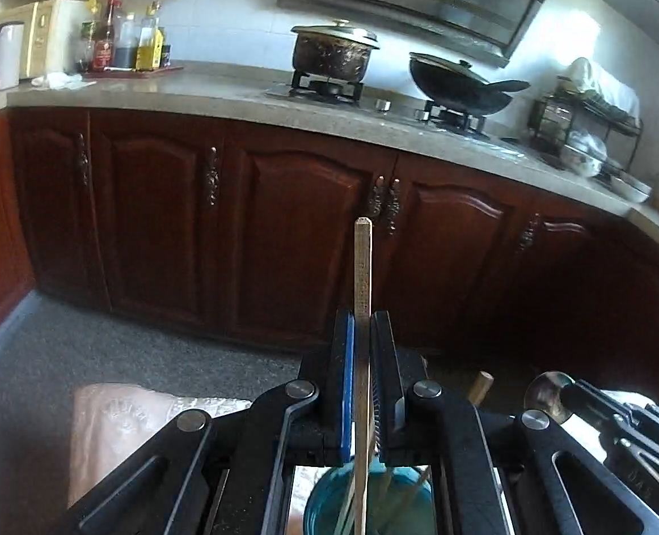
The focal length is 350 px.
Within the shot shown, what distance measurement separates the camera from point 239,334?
108.1 cm

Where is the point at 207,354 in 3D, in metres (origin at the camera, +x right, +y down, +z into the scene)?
(-0.412, 0.295, 1.104)

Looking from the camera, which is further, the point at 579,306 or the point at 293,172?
the point at 579,306

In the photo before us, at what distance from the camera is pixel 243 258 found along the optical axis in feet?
3.017

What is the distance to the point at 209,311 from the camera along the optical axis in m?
1.029

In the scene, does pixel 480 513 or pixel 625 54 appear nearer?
pixel 480 513

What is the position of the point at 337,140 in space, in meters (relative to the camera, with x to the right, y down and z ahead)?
(0.014, -0.282, 0.744)

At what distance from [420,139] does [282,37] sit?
0.746m

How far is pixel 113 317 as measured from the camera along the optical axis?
1.108 metres

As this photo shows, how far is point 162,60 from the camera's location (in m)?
0.933

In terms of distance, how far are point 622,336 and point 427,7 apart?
127.2cm

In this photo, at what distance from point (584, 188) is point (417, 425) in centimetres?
100.1

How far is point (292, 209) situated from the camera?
2.758 feet

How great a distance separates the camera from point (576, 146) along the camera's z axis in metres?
0.963

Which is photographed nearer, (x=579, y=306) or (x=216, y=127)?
(x=216, y=127)

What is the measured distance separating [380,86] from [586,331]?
115.6cm

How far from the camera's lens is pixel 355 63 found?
0.812 metres

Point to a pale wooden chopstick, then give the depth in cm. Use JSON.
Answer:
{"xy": [363, 266], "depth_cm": 11.8}
